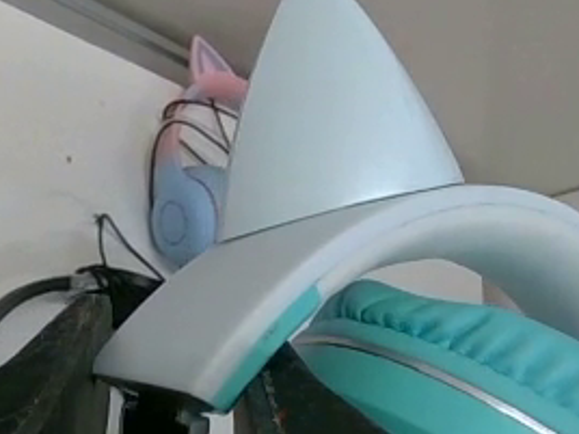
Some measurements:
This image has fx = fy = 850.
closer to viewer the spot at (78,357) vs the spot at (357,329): The spot at (78,357)
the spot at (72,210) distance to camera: 62 centimetres
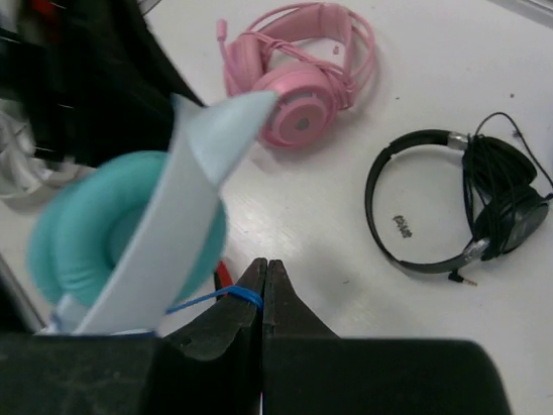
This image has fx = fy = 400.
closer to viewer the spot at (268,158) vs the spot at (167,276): The spot at (167,276)
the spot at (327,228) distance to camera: 46 centimetres
